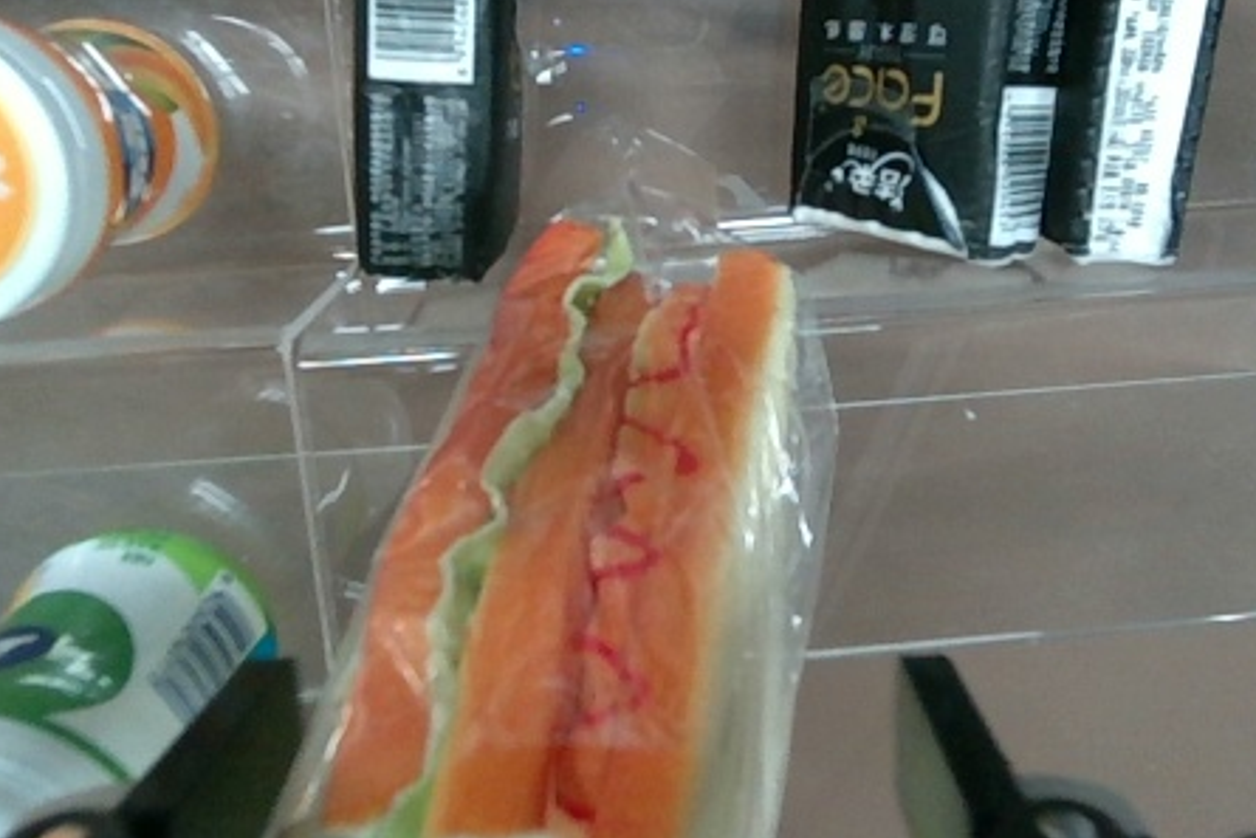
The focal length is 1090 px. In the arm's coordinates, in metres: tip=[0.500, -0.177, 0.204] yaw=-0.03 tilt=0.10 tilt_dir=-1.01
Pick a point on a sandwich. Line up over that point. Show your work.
Sandwich: at (580, 579)
Going straight down, the gripper lands at: (607, 674)
Gap right in the image: about -0.003 m
Gap up in the image: about 0.022 m
Image right, in the arm's axes = (cos(yaw), sin(yaw)) = (cos(-0.03), sin(-0.03)) = (1.000, -0.030)
Image up, in the arm's axes = (-sin(yaw), cos(yaw)) = (0.030, 1.000)
Move = gap right * image right + gap up * image up = -0.003 * (1.000, -0.030) + 0.022 * (0.030, 1.000) = (-0.002, 0.022) m
Goal = tip + move = (0.500, -0.177) + (-0.002, 0.022) = (0.498, -0.155) m
Distance to move = sqrt((-0.002)^2 + 0.022^2) = 0.022 m
Already lined up (within 0.02 m)? 0.022 >= 0.02, so no
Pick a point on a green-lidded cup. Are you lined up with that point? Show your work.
Green-lidded cup: at (43, 709)
Going straight down, the gripper lands at: (607, 674)
Gap right in the image: about -0.081 m
Gap up in the image: about -0.003 m
Image right, in the arm's axes = (cos(yaw), sin(yaw)) = (cos(-0.03), sin(-0.03)) = (1.000, -0.030)
Image up, in the arm's axes = (-sin(yaw), cos(yaw)) = (0.030, 1.000)
Move = gap right * image right + gap up * image up = -0.081 * (1.000, -0.030) + (-0.003) * (0.030, 1.000) = (-0.081, -0.001) m
Goal = tip + move = (0.500, -0.177) + (-0.081, -0.001) = (0.419, -0.178) m
Distance to move = sqrt((-0.081)^2 + (-0.001)^2) = 0.081 m
Lined up (within 0.02 m)? 0.081 >= 0.02, so no
